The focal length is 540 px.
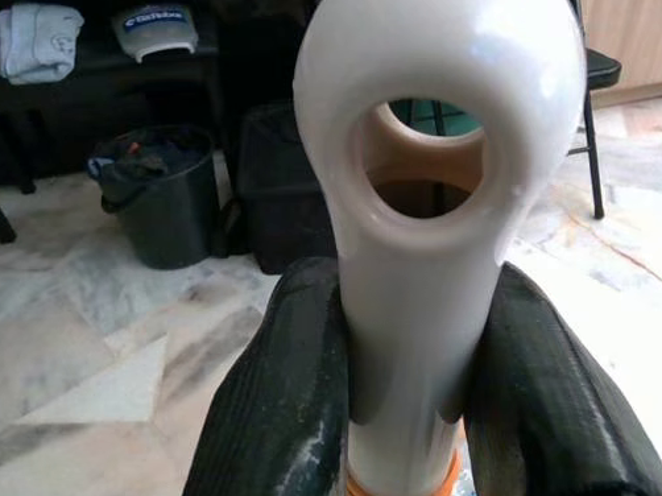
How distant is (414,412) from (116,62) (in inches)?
50.80

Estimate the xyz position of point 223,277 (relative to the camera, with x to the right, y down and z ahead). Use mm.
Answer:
(-247, 69, 1254)

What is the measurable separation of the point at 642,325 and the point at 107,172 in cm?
116.2

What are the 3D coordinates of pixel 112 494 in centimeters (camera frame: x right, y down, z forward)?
(-35.2, 39.9, 88.4)

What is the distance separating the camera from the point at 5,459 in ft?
3.109

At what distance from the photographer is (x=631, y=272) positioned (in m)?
1.161

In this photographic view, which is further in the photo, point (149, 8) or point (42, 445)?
point (149, 8)

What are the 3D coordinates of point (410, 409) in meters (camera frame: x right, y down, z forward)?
(0.012, 0.024, 0.080)

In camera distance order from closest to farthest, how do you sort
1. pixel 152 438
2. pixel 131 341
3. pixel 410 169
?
1. pixel 410 169
2. pixel 152 438
3. pixel 131 341

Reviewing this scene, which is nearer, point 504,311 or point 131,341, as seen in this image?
point 504,311

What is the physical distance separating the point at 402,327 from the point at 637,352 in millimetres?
1115

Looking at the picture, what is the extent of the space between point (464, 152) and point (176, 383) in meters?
1.051

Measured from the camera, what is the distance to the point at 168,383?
1.035 m

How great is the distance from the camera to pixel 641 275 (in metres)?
1.151

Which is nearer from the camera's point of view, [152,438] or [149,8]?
[152,438]

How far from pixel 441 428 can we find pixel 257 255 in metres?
1.155

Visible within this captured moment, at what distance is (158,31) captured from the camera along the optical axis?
3.982ft

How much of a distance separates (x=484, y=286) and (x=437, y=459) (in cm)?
4.4

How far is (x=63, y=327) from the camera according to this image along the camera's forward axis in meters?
1.173

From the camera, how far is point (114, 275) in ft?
4.240

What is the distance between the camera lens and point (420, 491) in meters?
0.104

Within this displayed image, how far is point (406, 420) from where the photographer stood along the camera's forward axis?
83 mm

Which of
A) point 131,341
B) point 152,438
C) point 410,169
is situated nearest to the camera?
point 410,169
